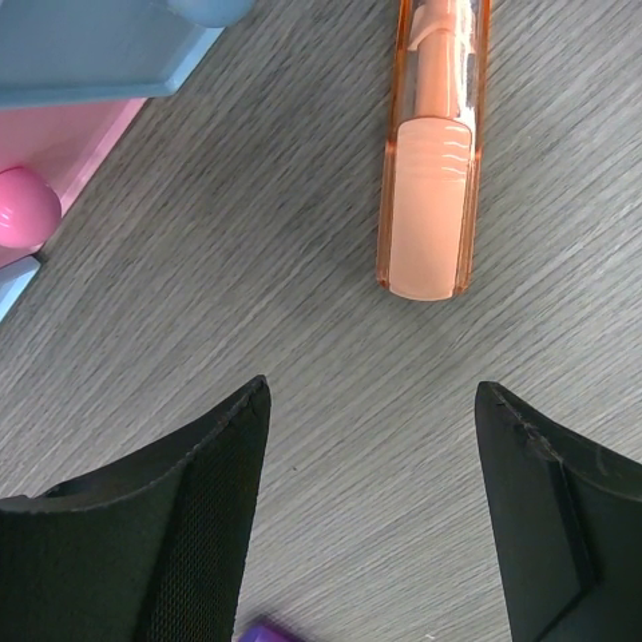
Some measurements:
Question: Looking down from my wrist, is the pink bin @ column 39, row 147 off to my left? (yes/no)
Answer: Yes

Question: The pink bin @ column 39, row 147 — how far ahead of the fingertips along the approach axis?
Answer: 27 mm

